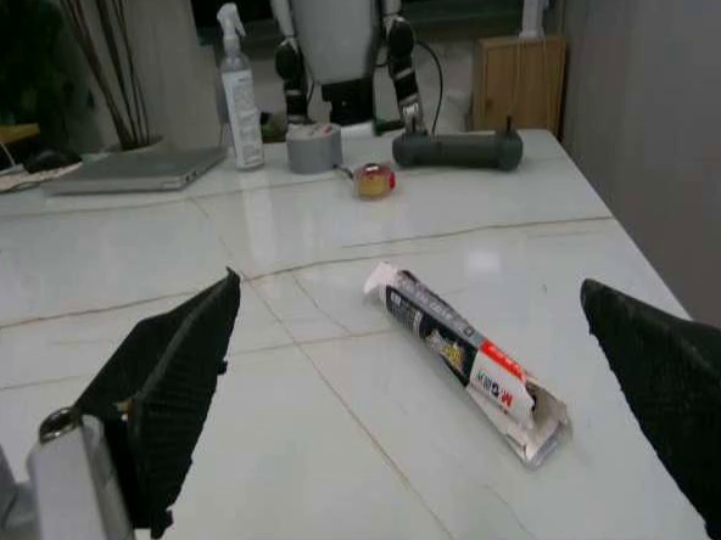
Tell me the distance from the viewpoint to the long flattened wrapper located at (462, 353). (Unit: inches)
Looks like 11.2in.

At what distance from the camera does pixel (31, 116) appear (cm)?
I'd say 235.5cm.

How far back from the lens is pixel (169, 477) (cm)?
Around 7.8cm.

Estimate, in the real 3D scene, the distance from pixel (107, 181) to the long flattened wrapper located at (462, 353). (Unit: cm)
My estimate is 74.4cm.

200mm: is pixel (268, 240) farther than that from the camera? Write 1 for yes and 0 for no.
1

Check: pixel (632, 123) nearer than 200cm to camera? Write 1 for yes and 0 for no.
1

